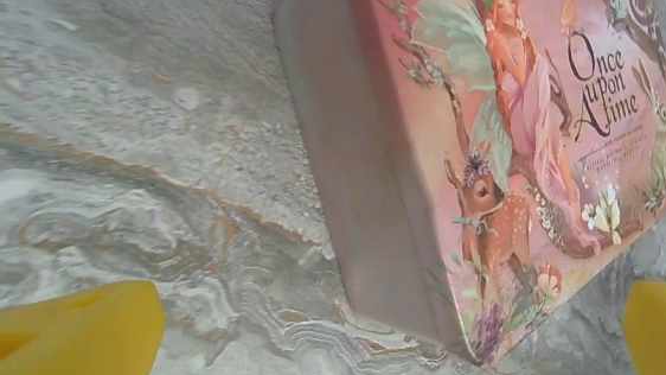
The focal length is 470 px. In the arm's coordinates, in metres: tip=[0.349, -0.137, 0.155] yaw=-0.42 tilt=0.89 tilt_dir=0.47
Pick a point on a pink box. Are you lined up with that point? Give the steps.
Pink box: at (511, 119)
Where the gripper would land if it went straight down: (195, 264)
Error right in the image ~ 0.107 m
Error up in the image ~ 0.063 m
Image right, in the arm's axes = (cos(yaw), sin(yaw)) = (cos(-0.42), sin(-0.42)) = (0.913, -0.408)
Image up, in the arm's axes = (-sin(yaw), cos(yaw)) = (0.408, 0.913)
Move = error right * image right + error up * image up = 0.107 * (0.913, -0.408) + 0.063 * (0.408, 0.913) = (0.123, 0.014) m
New position = tip + move = (0.349, -0.137) + (0.123, 0.014) = (0.472, -0.123) m
Distance to move = sqrt(0.123**2 + 0.014**2) = 0.124 m
Lined up (within 0.02 m)? 0.124 >= 0.02, so no
